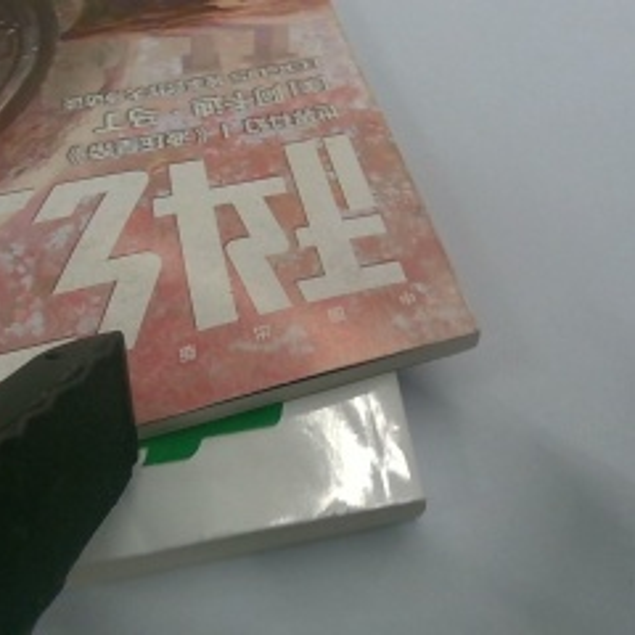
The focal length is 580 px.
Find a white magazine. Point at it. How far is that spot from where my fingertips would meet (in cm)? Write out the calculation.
Where the fingertips would meet: pixel (404, 350), depth ~ 11.2 cm
White magazine: pixel (316, 464), depth ~ 9.7 cm
Ahead = object depth - fingertip depth = 9.7 - 11.2 = -1.5 cm
Right of the fingertips ~ -1.6 cm
Down from the fingertips ~ 1.8 cm
Distance = sqrt(ahead**2 + right**2 + down**2) = sqrt((-1.5)**2 + (-1.6)**2 + 1.8**2) = 2.8 cm
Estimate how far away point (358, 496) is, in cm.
9.5
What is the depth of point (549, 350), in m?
0.128
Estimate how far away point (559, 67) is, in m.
0.175
